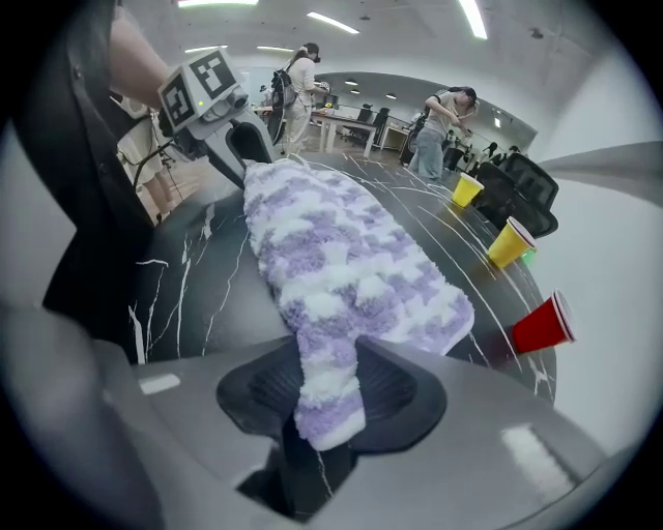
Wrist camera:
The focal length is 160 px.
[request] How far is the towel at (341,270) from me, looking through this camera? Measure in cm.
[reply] The towel at (341,270) sits about 11.8 cm away.
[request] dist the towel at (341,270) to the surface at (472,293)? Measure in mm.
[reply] It comes to 190 mm.
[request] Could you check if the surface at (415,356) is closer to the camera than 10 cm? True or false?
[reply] True
